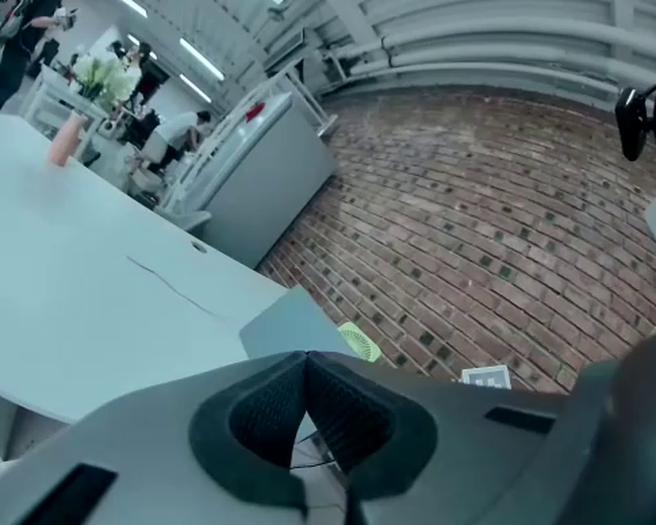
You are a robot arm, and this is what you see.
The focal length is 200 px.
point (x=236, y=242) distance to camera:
1107 millimeters
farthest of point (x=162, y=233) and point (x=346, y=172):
Point (x=346, y=172)
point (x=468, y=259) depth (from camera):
720 millimeters
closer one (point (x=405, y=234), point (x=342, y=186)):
Point (x=405, y=234)
